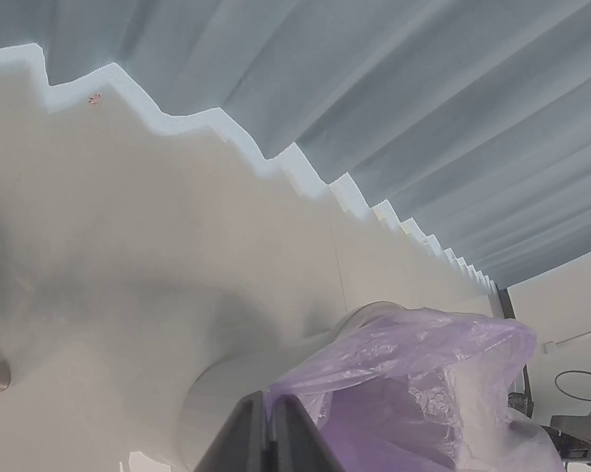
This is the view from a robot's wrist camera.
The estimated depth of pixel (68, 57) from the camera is 32 cm.
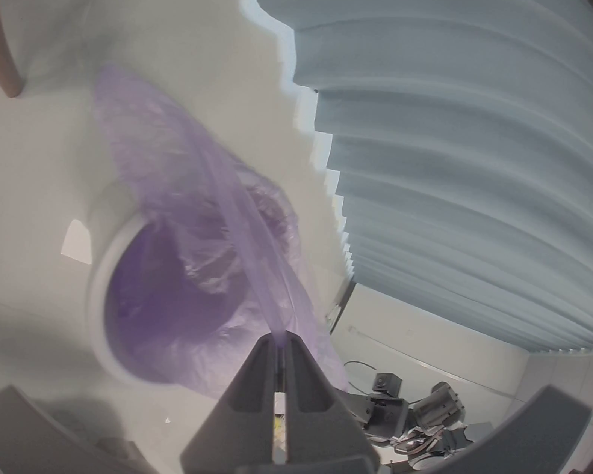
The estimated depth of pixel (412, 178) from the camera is 59 cm.
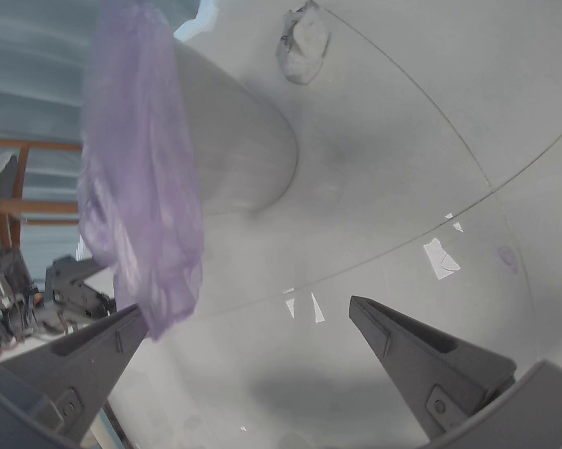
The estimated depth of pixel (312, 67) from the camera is 28 cm.
